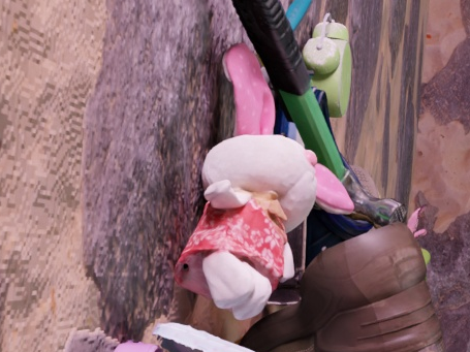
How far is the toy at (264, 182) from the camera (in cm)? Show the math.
Edge pixels: (253, 52), (198, 294)
Actual span ≈ 17.0 cm
Span in the image = √((253 − 198)² + (294 − 52)²) = 248 px
Focal length ≈ 950 px
Depth = focal length × actual span ÷ span in the image = 950 × 17.0 ÷ 248 = 65.1 cm
